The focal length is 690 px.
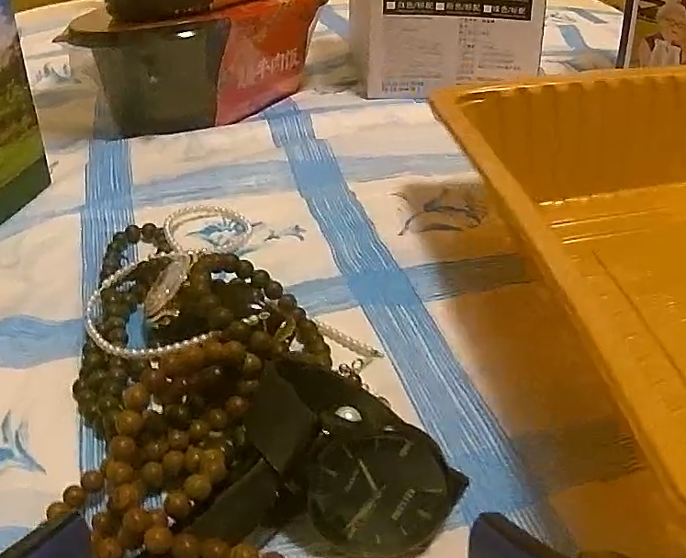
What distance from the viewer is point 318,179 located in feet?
1.231

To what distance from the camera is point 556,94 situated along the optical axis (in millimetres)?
330

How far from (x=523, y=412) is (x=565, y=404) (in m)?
0.017

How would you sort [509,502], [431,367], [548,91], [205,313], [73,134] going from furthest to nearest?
1. [73,134]
2. [548,91]
3. [431,367]
4. [205,313]
5. [509,502]

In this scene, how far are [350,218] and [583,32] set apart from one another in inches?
19.63

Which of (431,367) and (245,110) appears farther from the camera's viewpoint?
(245,110)

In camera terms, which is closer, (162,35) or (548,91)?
(548,91)

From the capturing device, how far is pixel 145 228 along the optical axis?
0.325m

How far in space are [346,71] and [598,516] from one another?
42.2 cm

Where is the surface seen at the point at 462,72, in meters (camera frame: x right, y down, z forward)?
(0.087, -0.150, 0.477)

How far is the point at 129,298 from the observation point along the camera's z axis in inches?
10.88

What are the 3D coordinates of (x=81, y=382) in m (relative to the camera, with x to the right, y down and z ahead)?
(-0.095, 0.037, 0.234)

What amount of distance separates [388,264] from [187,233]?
0.101 metres

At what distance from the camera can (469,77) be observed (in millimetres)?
479

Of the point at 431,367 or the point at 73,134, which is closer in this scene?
the point at 431,367

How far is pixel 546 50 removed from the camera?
61.1cm

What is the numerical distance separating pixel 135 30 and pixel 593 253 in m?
0.282

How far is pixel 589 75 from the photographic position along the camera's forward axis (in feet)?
1.099

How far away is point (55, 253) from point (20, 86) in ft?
0.338

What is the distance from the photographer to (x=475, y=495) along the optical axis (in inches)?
8.01

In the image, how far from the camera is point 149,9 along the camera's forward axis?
0.387 m

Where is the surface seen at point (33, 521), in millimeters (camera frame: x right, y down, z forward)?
(-96, 74, 188)

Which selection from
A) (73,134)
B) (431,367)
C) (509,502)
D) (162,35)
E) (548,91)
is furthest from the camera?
(73,134)
